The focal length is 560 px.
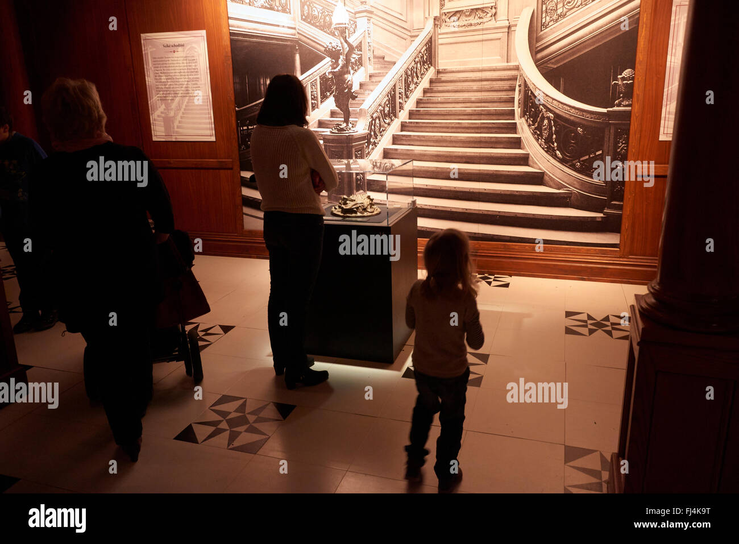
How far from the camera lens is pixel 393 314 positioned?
10.8ft

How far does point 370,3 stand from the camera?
5117 mm

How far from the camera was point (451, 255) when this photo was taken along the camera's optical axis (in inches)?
76.7

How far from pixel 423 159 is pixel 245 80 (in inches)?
76.3

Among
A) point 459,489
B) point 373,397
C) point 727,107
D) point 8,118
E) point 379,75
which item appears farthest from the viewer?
point 379,75

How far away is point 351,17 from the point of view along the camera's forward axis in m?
5.21

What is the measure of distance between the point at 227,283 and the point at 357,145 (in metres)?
1.81

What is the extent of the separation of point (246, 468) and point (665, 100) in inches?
160

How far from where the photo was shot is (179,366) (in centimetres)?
346

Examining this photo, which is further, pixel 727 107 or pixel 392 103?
pixel 392 103

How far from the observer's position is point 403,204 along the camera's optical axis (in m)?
3.64

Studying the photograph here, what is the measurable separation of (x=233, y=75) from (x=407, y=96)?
1764 millimetres

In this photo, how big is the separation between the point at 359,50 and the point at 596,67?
2108 mm

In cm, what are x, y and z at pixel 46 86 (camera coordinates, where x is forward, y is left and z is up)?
(636, 365, 210)

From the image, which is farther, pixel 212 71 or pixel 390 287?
pixel 212 71

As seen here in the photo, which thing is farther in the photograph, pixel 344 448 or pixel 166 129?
pixel 166 129

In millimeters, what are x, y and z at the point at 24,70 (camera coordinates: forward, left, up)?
(6418, 3946, 2306)

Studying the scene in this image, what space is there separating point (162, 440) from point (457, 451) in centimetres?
141

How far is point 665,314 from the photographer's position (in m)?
1.64

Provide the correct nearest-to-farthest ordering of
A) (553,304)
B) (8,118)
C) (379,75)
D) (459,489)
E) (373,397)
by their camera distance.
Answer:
1. (459,489)
2. (373,397)
3. (8,118)
4. (553,304)
5. (379,75)

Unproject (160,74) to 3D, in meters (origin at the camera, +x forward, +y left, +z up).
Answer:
(5.83, 2.17, 2.05)

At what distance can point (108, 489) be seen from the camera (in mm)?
2307

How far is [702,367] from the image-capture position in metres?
1.61
